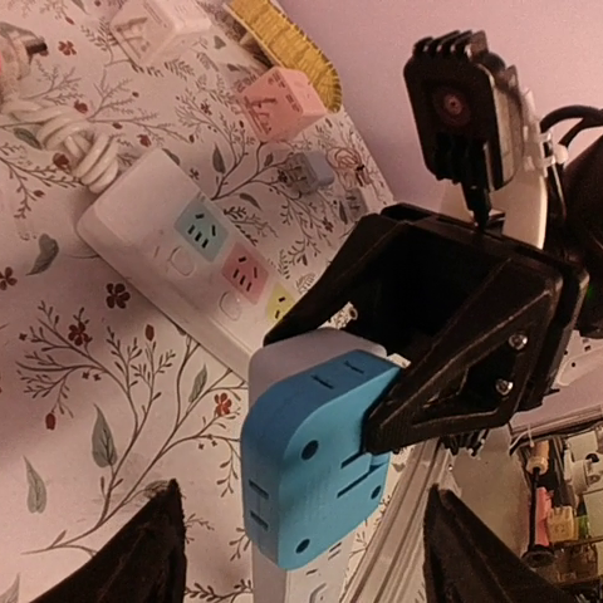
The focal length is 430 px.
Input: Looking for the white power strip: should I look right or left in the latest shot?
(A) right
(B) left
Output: B
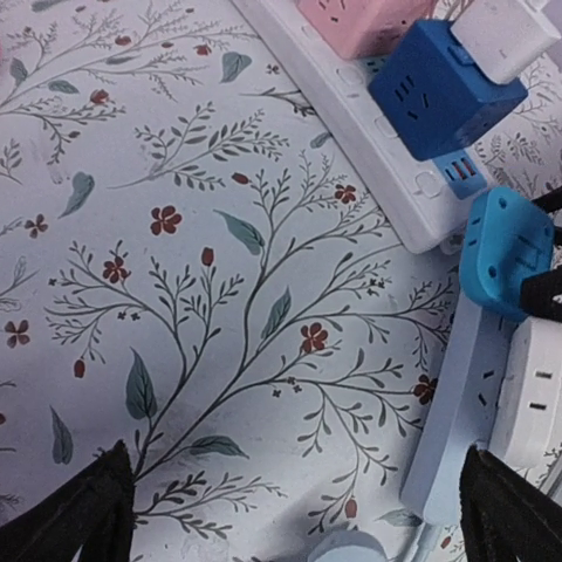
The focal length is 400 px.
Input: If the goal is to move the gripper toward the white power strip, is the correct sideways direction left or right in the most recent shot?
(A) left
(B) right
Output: B
